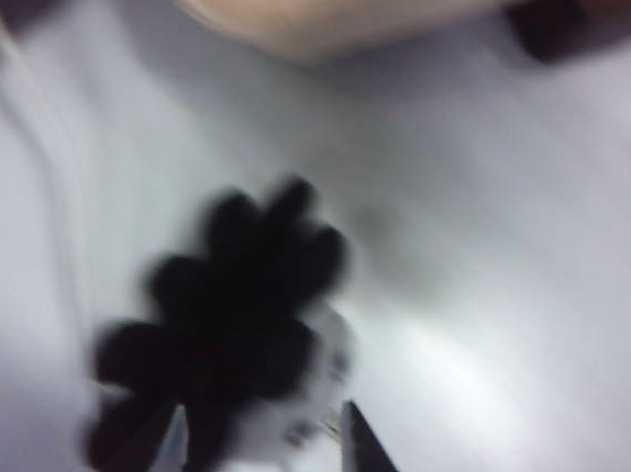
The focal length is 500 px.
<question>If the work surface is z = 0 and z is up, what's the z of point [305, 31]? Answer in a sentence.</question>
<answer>Point [305, 31] is 5.5 cm above the work surface.</answer>
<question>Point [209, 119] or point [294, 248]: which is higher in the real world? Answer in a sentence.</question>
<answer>The one that's higher is point [294, 248].</answer>
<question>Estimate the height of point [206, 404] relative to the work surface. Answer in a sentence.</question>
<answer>Point [206, 404] is 6.0 cm above the work surface.</answer>
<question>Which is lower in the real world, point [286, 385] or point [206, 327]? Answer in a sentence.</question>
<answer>The one that's lower is point [206, 327].</answer>
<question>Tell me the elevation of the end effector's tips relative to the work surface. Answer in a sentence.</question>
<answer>To bring its tips level with the work surface, the hand must descend 8.8 cm.</answer>
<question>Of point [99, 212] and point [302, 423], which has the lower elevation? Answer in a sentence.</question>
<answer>The one that's lower is point [99, 212].</answer>
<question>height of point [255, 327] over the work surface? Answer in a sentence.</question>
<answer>Relative to the work surface, the height of point [255, 327] is 5.7 cm.</answer>
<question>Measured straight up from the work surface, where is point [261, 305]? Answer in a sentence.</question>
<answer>Relative to the work surface, the height of point [261, 305] is 5.2 cm.</answer>
